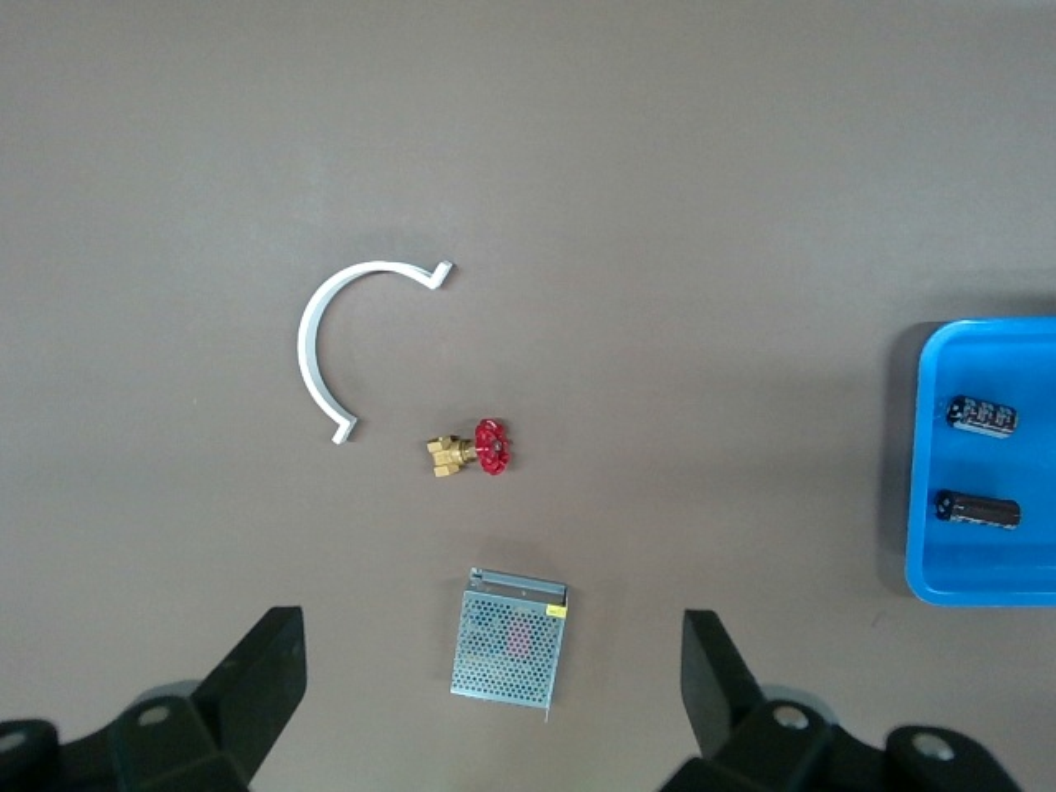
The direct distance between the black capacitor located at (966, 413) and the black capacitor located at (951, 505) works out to 0.087 metres.
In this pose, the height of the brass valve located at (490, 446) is 0.043 metres.
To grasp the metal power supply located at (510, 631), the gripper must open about 0.097 metres.
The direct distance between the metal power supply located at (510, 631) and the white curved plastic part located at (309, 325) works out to 0.347 metres.
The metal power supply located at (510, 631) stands 0.035 metres high.
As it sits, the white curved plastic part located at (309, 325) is 0.024 metres tall.
